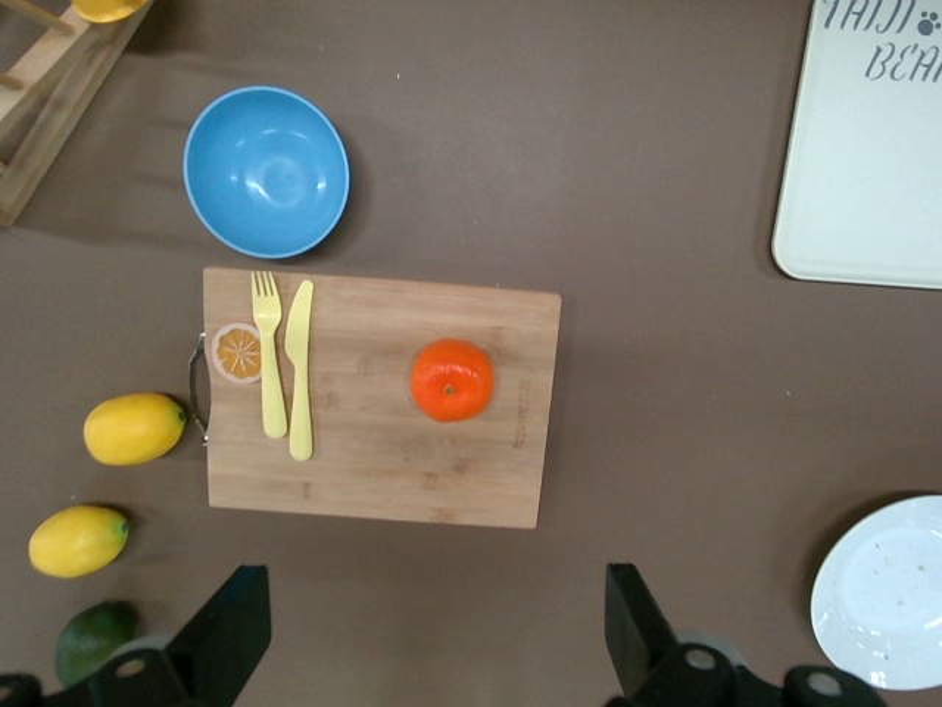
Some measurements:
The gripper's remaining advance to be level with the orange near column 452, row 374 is 0.32 m.
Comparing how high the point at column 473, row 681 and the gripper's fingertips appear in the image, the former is lower.
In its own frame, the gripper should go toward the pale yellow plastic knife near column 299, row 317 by 0.15 m to the left and 0.07 m up.
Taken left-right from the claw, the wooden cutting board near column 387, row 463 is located 0.08 m to the left.
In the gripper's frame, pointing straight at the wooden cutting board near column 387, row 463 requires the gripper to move down.
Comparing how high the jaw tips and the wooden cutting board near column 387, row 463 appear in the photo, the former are lower.
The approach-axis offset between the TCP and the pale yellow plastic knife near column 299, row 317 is 0.37 m.
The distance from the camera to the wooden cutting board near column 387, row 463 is 0.56 m.
